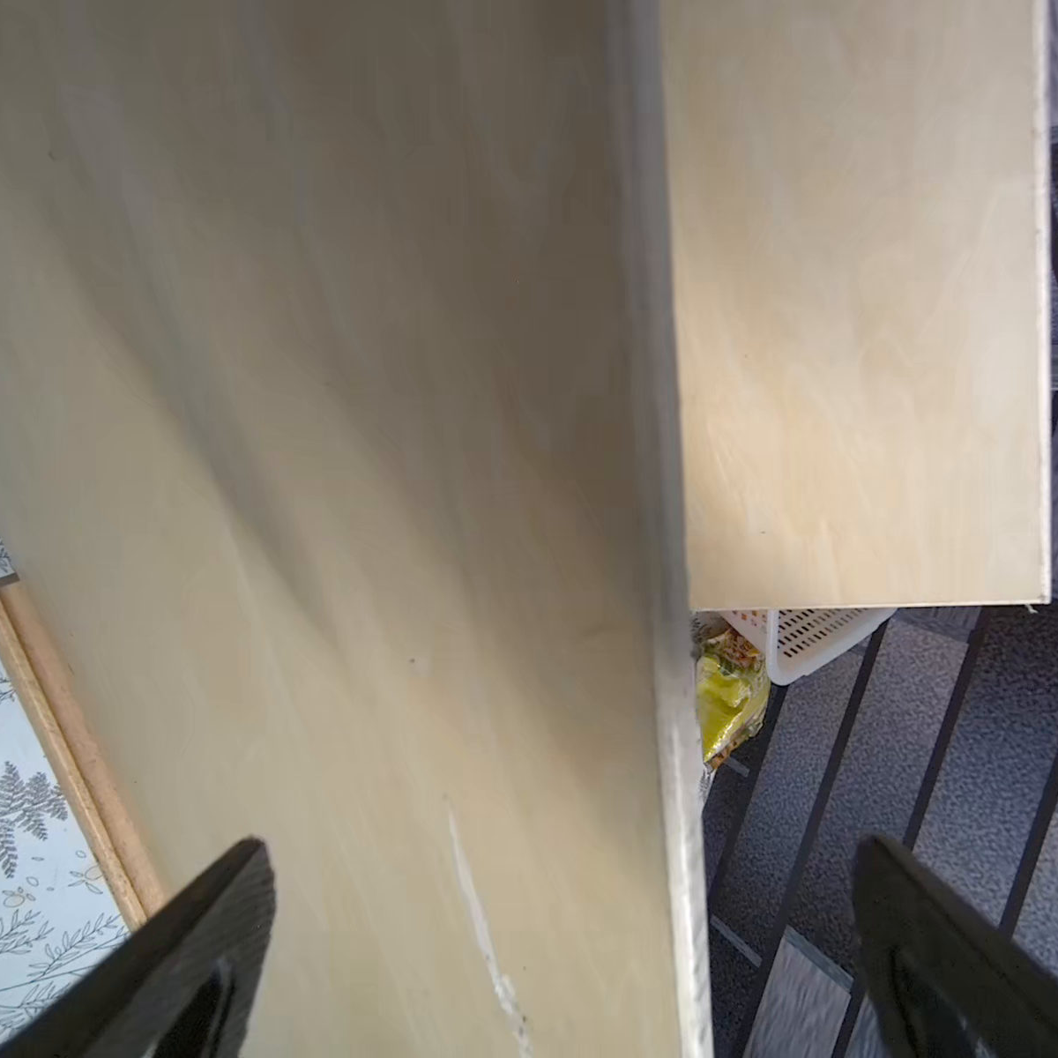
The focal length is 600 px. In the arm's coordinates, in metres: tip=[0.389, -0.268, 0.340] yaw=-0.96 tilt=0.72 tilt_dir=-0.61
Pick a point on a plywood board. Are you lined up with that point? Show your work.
Plywood board: pixel (856, 126)
Where the gripper would land if lowered vertically: (422, 732)
Gap right in the image ≈ 0.127 m
Gap up in the image ≈ 0.132 m
Image right, in the arm's axes = (cos(yaw), sin(yaw)) = (cos(-0.96), sin(-0.96)) = (0.574, -0.819)
Image up, in the arm's axes = (-sin(yaw), cos(yaw)) = (0.819, 0.574)
Move = gap right · image right + gap up · image up = 0.127 · (0.574, -0.819) + 0.132 · (0.819, 0.574) = (0.181, -0.028) m
Goal = tip + move = (0.389, -0.268) + (0.181, -0.028) = (0.570, -0.296) m
Distance to move = √(0.181² + (-0.028)²) = 0.183 m
Lined up (within 0.02 m)? 0.183 ≥ 0.02, so no
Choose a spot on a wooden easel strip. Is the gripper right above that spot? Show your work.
Wooden easel strip: pixel (63, 733)
Where the gripper would land if lowered vertically: (422, 732)
Gap right in the image ≈ -0.072 m
Gap up in the image ≈ -0.078 m
Image right, in the arm's axes = (cos(yaw), sin(yaw)) = (cos(-0.96), sin(-0.96)) = (0.574, -0.819)
Image up, in the arm's axes = (-sin(yaw), cos(yaw)) = (0.819, 0.574)
Move = gap right · image right + gap up · image up = -0.072 · (0.574, -0.819) + (-0.078) · (0.819, 0.574) = (-0.105, 0.014) m
Goal = tip + move = (0.389, -0.268) + (-0.105, 0.014) = (0.284, -0.254) m
Distance to move = √((-0.105)² + 0.014²) = 0.106 m
Lined up (within 0.02 m)? 0.106 ≥ 0.02, so no
